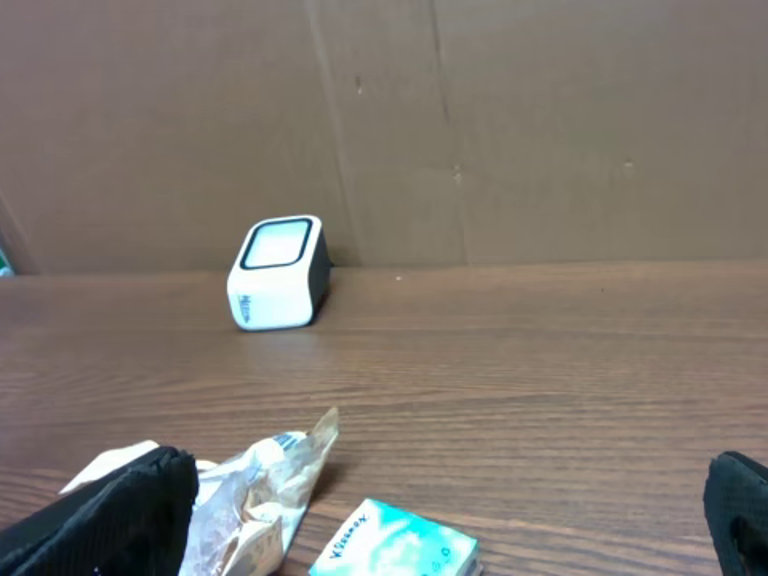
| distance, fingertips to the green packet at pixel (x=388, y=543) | 19.9 centimetres |
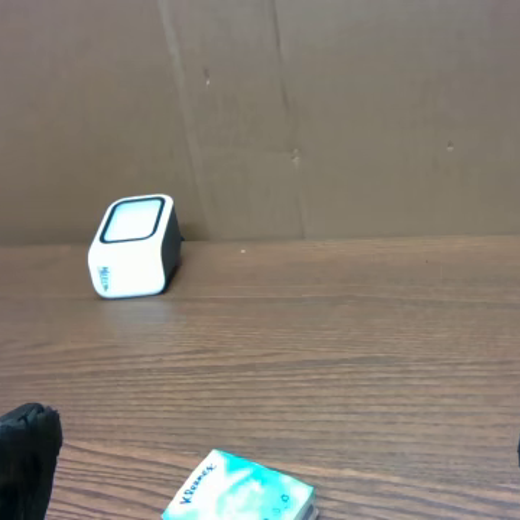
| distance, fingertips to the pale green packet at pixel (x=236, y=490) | 19.9 centimetres |
